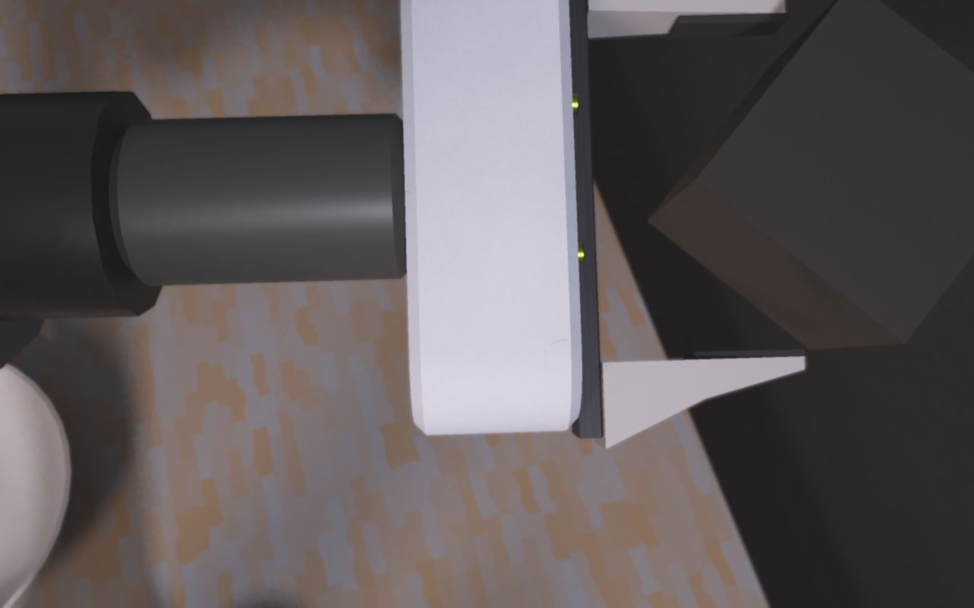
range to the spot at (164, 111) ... 0.687m.
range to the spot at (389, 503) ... 0.563m.
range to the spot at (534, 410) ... 0.207m.
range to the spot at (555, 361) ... 0.202m.
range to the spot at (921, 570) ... 0.529m.
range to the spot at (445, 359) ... 0.202m.
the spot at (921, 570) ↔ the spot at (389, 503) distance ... 0.308m.
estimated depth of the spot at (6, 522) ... 0.552m.
